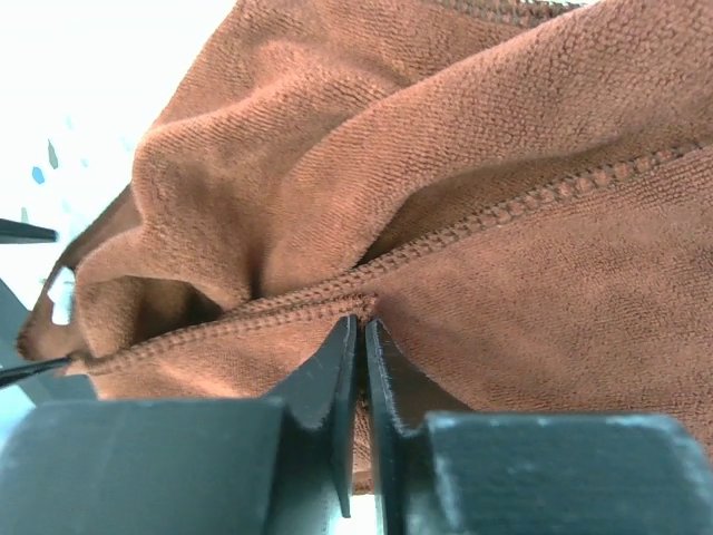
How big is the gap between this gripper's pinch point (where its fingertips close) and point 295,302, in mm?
25

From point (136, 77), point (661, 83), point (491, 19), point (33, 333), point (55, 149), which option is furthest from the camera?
point (33, 333)

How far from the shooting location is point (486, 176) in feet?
0.41

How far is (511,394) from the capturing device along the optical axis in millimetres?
147

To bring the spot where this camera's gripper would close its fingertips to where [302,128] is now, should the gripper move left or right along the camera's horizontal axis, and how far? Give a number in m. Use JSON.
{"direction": "left", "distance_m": 0.018}

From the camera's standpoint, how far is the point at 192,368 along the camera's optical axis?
6.71 inches

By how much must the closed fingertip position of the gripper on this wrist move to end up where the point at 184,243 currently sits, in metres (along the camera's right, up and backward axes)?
(-0.061, 0.028, -0.001)

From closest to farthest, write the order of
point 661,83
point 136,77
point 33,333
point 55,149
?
point 661,83 → point 136,77 → point 55,149 → point 33,333

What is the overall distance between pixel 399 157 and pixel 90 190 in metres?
0.20

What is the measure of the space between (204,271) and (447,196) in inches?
3.49

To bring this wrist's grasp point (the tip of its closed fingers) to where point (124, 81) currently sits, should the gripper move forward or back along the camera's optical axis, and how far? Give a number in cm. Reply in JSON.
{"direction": "forward", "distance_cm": 4.1}

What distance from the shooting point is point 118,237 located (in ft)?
0.52

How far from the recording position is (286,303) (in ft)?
0.51

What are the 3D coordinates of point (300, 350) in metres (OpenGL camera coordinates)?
(-0.024, -0.028, -0.162)

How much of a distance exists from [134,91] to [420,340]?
0.16 meters

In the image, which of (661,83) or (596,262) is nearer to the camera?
(661,83)

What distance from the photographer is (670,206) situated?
4.24 inches

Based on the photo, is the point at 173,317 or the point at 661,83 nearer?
the point at 661,83

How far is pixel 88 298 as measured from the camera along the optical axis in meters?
0.17

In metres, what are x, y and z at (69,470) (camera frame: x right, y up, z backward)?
(-0.021, -0.014, -0.031)

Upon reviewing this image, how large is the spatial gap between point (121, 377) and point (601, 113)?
0.618ft

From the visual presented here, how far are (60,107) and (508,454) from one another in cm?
26.8

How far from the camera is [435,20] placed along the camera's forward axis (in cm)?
12.0

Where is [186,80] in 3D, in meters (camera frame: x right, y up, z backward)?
(-0.057, 0.062, -0.139)

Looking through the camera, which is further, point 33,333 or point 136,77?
point 33,333

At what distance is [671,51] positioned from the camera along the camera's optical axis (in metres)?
0.09

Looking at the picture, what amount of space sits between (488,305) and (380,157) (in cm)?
5.7
